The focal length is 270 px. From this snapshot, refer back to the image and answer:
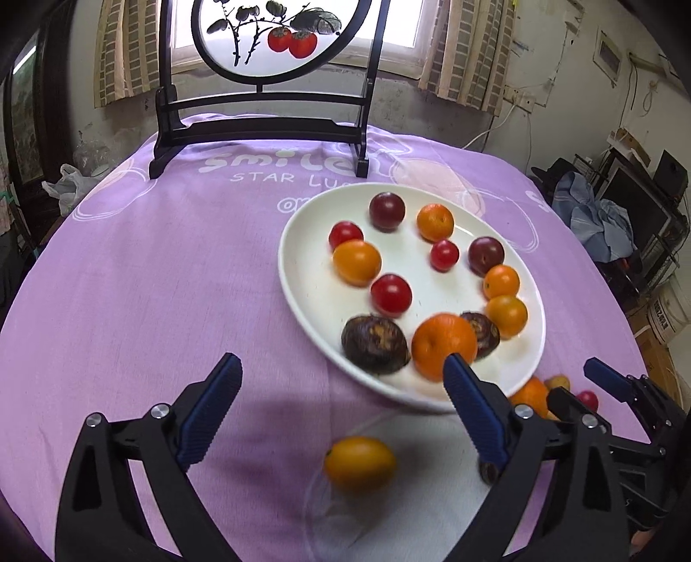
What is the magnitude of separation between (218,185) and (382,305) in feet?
0.86

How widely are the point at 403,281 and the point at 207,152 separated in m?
0.41

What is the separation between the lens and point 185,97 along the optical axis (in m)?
0.73

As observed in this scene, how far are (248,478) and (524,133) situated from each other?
1.44 metres

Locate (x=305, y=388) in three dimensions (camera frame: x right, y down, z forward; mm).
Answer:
(-24, 70, 168)

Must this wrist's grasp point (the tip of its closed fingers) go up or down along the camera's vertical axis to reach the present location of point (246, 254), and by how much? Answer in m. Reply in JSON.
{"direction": "up", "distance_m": 0.063}

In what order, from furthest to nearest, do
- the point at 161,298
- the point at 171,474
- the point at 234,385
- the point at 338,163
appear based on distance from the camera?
the point at 338,163
the point at 161,298
the point at 234,385
the point at 171,474

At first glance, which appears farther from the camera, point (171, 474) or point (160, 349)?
point (160, 349)

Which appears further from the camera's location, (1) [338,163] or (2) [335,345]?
(1) [338,163]

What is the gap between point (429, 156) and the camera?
439 millimetres

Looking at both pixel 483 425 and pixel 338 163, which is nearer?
pixel 483 425

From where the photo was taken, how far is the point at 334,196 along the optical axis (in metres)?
0.27

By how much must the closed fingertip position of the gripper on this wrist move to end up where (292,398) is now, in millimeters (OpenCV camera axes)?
(-32, 40, 31)

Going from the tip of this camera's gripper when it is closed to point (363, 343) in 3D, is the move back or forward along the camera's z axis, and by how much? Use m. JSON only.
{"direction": "forward", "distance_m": 0.023}

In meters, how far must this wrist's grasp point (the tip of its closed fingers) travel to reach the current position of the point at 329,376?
0.05

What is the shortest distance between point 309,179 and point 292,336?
0.731ft

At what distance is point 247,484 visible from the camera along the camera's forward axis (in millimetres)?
120

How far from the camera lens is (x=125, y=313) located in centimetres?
17.4

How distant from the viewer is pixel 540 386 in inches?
5.95

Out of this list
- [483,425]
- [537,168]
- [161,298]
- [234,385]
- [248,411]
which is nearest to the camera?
[483,425]

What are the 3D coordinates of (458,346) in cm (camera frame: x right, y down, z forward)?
(7.3, 3.8, 15.1)

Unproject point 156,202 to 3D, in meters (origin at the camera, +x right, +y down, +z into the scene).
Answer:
(-0.238, -0.105, 0.268)

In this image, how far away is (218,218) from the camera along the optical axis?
26.4cm

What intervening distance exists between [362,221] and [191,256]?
181 millimetres

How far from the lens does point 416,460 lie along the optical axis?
0.468 feet

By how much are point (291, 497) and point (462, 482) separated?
11.5 centimetres

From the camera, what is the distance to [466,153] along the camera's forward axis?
0.49 metres
